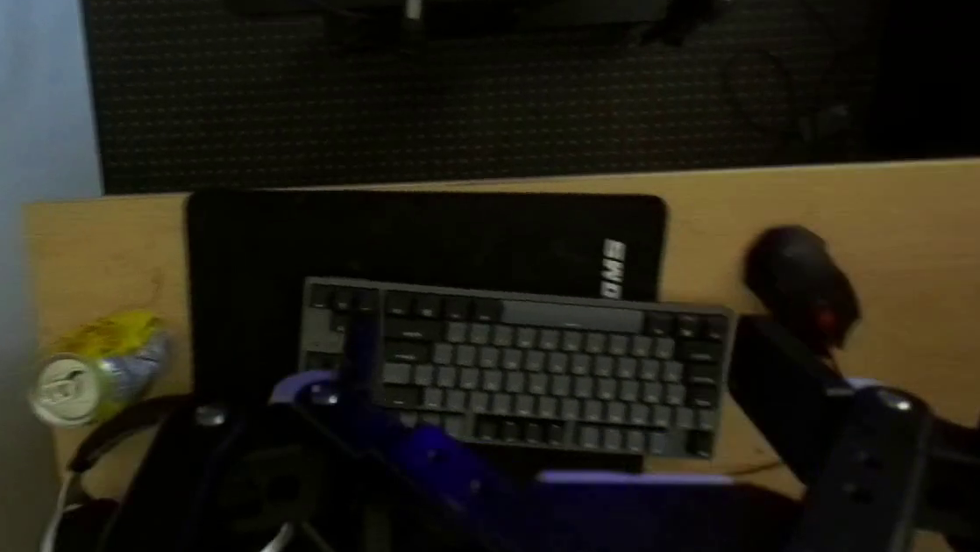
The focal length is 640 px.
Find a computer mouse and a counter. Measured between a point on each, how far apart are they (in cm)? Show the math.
Computer mouse: pixel (802, 280), depth ~ 52.5 cm
Counter: pixel (914, 215), depth ~ 54.6 cm
Gap in the image plane ~ 12.0 cm
Depth gap = 54.6 - 52.5 = 2.1 cm
Distance = sqrt(gap in the image plane**2 + depth gap**2) = sqrt(12.0**2 + 2.1**2) = 12.2 cm
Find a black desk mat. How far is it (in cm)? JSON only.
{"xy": [423, 240], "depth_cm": 55.0}
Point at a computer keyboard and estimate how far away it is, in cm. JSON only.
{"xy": [582, 381], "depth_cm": 53.9}
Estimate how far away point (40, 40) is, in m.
1.205
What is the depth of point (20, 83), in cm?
114.2
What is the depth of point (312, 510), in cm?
11.4
